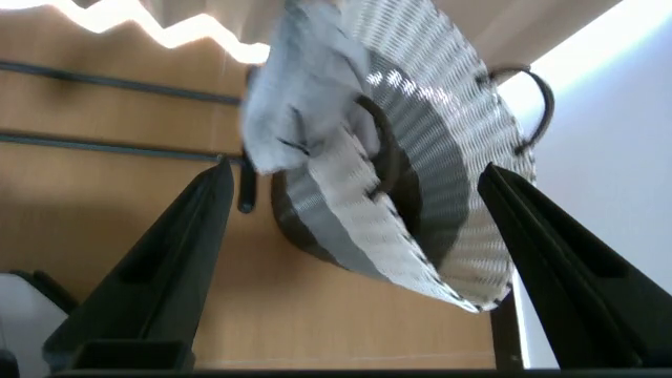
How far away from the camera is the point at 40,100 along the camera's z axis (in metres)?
0.637

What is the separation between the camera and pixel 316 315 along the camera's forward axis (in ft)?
2.378

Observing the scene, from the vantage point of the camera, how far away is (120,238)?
0.643m

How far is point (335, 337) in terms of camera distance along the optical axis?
28.62 inches

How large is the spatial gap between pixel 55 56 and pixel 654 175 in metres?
1.234

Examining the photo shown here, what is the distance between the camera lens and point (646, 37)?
673mm

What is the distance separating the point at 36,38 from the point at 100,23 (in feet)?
0.383

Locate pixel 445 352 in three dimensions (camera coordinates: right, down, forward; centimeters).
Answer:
(27.1, 39.7, 82.2)

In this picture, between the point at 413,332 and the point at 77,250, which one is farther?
the point at 413,332

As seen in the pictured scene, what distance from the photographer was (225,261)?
0.685 metres

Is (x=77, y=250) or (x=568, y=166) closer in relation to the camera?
(x=77, y=250)

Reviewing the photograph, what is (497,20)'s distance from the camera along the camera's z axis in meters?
0.809

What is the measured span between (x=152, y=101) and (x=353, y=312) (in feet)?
2.073

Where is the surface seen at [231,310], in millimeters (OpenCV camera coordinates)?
(-205, 239, 668)

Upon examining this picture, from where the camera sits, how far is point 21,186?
1.981ft

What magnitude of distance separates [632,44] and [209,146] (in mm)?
921

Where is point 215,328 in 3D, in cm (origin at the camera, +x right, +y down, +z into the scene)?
(-23.0, 26.7, 64.8)

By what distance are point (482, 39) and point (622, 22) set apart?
27.9 cm

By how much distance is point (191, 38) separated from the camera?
0.766 metres

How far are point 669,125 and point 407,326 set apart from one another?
0.678 m
